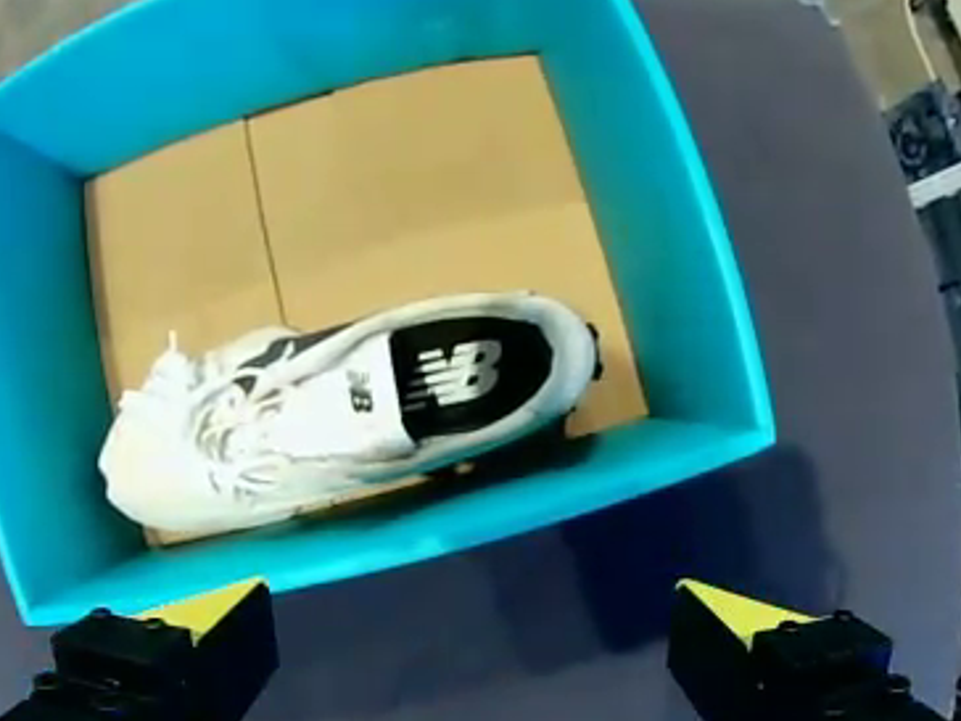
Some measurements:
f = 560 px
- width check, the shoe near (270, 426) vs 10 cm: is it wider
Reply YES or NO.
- NO
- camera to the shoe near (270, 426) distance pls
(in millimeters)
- 243 mm
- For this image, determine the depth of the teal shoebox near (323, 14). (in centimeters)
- 26.1 cm
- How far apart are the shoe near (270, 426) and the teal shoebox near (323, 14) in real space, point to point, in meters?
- 0.234 m
